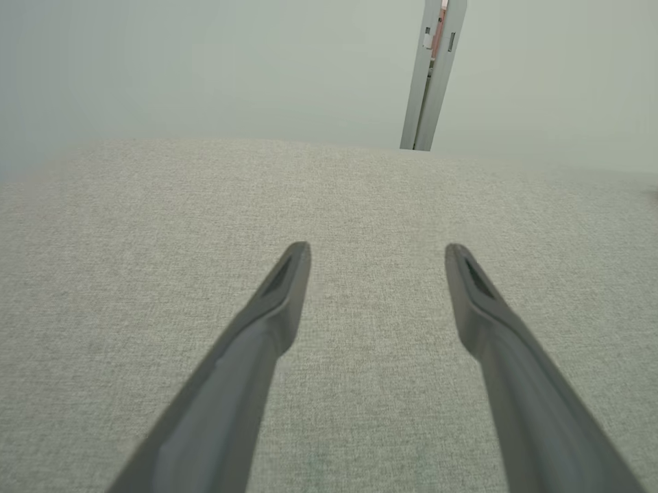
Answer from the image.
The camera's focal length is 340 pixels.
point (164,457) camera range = 5.5 cm
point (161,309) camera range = 21.9 cm
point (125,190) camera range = 32.5 cm
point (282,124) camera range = 73.9 cm
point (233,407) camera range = 6.4 cm
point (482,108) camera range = 70.7 cm
